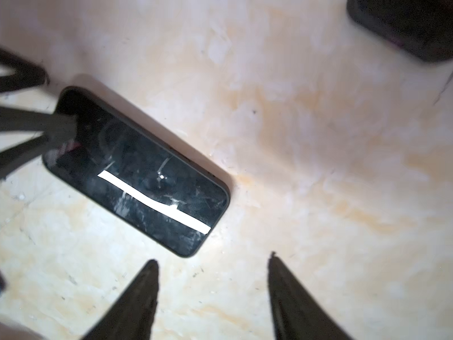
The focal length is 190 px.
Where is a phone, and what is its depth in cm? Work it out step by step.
Pixel: (116, 163)
Opposite edges: (105, 208), (154, 135)
Size in pixels = √((154 − 105)² + (208 − 135)²) = 88 px
Real size ≈ 7.4 cm
Depth = focal length × real size / size in pixels = 190 × 7.4 / 88 = 16.0 cm
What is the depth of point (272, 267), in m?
0.089
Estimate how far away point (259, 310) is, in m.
0.179
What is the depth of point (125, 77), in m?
0.145
